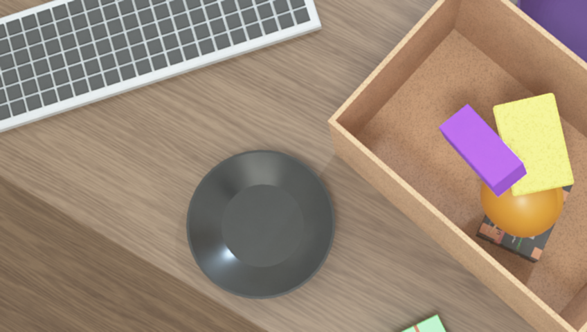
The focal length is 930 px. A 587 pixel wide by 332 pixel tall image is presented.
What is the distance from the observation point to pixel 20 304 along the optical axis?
6.207 ft

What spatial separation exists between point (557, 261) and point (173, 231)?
0.422 meters

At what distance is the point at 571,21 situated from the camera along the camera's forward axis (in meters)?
1.043

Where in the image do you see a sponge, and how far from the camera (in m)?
(535, 142), 0.876 m

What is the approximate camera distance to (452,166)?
3.375 feet

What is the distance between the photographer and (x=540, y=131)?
0.875m

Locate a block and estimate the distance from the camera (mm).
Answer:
[483, 150], 870 mm

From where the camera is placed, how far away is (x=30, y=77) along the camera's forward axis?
107.4 centimetres

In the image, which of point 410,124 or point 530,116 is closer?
point 530,116

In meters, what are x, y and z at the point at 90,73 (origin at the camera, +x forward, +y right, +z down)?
(1.068, -0.233, -0.106)

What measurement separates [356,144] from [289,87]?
21.2cm

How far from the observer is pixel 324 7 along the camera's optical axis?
107.5cm

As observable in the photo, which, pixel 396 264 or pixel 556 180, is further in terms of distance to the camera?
pixel 396 264

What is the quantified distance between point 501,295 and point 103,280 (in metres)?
1.094

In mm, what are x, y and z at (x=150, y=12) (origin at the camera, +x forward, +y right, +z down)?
(1074, -165, -177)

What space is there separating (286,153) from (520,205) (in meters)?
0.276

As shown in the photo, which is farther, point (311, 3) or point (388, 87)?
point (311, 3)

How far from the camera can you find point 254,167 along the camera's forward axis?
1036 mm

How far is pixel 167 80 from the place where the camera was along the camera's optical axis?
107.6 centimetres

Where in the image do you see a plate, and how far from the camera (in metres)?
[260, 224], 1.035 metres
